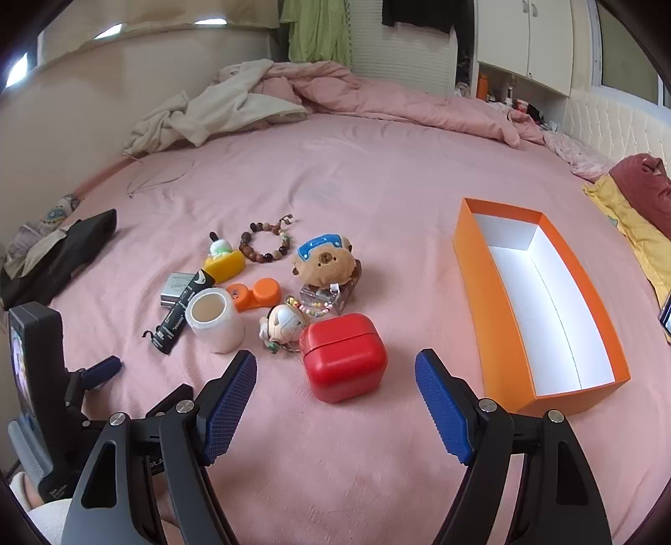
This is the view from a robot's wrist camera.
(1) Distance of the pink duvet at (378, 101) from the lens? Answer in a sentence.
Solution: The pink duvet at (378, 101) sits 83.8 centimeters from the camera.
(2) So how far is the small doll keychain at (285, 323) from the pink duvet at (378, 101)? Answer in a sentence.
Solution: The small doll keychain at (285, 323) and the pink duvet at (378, 101) are 102.2 centimeters apart.
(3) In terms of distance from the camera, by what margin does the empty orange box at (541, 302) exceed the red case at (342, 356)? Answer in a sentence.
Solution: Behind the red case at (342, 356), at a greater camera distance, sits the empty orange box at (541, 302), by 7.8 centimeters.
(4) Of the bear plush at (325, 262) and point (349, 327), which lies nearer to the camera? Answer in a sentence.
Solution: In the depth comparison of the bear plush at (325, 262) and point (349, 327), the closer one is point (349, 327).
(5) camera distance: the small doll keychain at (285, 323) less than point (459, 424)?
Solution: Nope
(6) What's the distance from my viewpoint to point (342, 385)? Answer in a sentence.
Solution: The estimated depth of point (342, 385) from the camera is 15.2 centimeters.
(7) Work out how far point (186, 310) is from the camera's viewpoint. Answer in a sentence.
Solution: By my estimate, point (186, 310) is 19.1 centimeters from the camera.
